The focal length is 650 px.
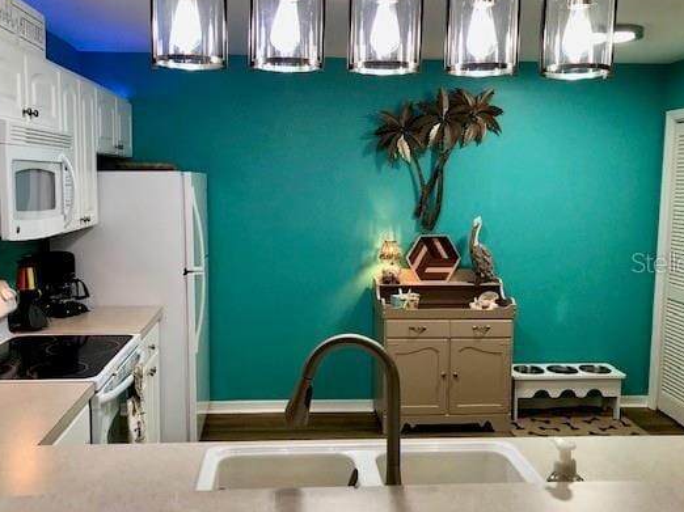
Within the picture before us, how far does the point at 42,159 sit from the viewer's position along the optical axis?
8.70ft

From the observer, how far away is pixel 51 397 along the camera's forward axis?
2.14m

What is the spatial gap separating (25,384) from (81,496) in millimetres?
1491

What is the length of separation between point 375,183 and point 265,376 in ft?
5.02

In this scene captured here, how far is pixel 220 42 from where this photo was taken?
51.1 inches

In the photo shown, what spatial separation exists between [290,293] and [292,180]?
776 mm

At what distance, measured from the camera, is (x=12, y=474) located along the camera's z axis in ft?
4.98

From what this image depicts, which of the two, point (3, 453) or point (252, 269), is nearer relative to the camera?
point (3, 453)

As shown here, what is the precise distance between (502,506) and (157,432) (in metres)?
2.78

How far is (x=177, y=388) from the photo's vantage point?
146 inches

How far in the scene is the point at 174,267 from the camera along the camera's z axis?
12.0 feet

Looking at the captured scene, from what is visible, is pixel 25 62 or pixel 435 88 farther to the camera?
pixel 435 88

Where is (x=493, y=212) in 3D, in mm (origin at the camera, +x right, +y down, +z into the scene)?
(1043, -298, 4506)

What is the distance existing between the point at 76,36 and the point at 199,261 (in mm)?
1468

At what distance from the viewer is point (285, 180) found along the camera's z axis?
4.38 metres

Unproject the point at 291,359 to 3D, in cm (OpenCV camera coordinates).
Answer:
(-35, 72, 451)

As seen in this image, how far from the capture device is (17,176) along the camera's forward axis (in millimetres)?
2434

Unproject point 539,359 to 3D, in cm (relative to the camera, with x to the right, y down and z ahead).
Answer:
(140, 74, 464)

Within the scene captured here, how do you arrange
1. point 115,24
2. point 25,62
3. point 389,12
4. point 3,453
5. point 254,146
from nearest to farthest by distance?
point 389,12, point 3,453, point 25,62, point 115,24, point 254,146

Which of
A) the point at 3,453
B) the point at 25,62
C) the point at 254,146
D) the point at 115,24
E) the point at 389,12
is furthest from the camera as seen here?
the point at 254,146

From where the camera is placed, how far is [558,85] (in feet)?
14.4

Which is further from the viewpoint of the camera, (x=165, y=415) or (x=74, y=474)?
(x=165, y=415)

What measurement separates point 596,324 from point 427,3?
8.96ft
